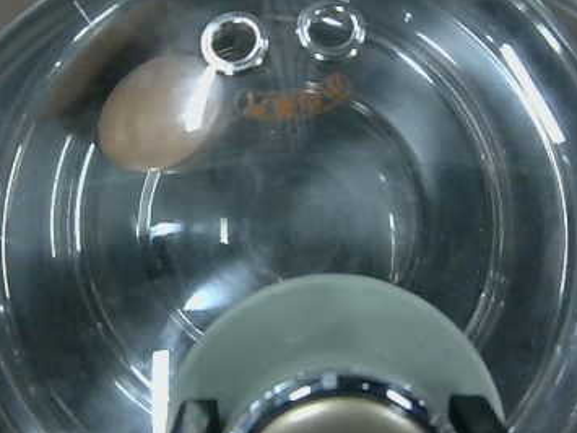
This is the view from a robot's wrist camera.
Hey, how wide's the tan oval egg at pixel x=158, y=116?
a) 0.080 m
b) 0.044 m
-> b)
